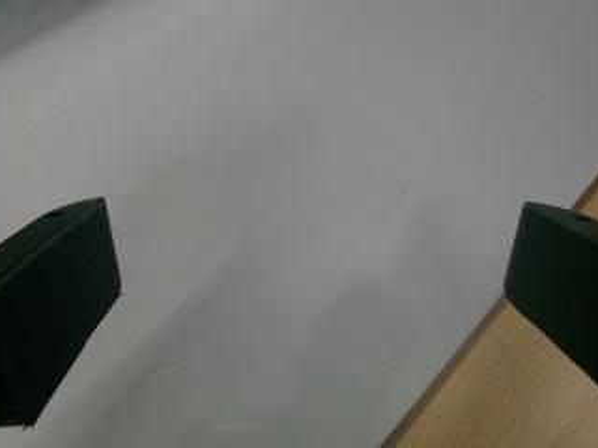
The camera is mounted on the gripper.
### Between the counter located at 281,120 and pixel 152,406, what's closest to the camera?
Pixel 152,406 is nearer the lens.

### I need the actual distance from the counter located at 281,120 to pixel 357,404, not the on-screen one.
Close to 10.3 centimetres.

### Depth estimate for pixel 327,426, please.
It's 10.9 centimetres away.

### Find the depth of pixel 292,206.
The camera is 13.9 centimetres from pixel 292,206.

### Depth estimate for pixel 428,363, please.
Depth: 11.7 centimetres.

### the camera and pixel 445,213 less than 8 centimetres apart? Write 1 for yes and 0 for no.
0

